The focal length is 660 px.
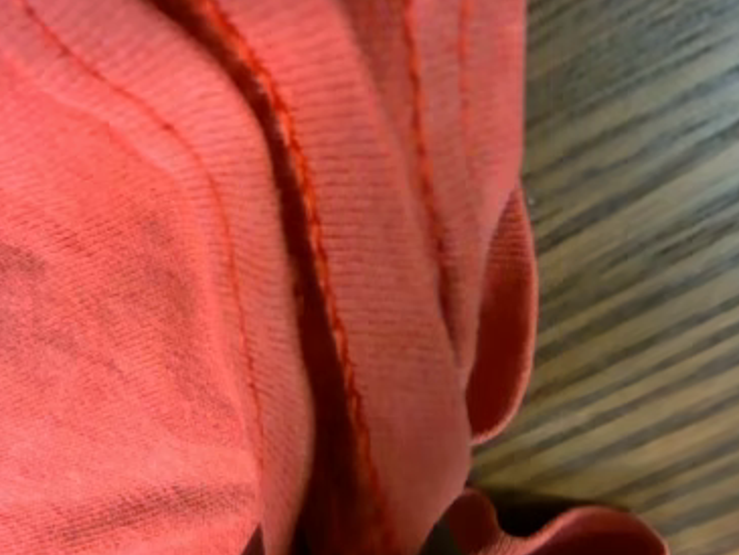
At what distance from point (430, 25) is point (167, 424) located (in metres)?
0.060

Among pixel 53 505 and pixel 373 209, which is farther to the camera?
pixel 53 505

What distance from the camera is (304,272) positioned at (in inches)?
2.75

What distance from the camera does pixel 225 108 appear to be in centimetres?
6.3

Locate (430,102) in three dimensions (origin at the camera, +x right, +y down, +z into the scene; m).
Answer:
(0.006, -0.017, 0.065)

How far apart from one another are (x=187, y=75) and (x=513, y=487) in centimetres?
7.1

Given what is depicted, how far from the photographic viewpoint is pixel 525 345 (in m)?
0.082

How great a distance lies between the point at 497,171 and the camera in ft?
0.231

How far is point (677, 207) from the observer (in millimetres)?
74

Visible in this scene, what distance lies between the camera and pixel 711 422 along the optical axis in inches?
3.46

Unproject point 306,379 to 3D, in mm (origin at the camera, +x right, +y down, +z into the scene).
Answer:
(-7, 11, 74)

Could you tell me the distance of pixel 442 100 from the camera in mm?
66

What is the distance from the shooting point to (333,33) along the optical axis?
0.198 ft

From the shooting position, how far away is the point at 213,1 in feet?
0.194

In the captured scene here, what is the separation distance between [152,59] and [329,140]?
0.018 metres

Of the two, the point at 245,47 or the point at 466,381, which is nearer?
the point at 245,47

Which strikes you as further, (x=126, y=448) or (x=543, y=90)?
(x=126, y=448)

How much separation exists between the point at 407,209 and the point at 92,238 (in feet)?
0.120

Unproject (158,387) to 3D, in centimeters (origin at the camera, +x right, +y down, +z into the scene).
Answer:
(-2.7, 1.4, 8.4)

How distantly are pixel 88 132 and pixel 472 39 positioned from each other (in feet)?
0.133

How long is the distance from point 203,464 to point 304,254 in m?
0.040
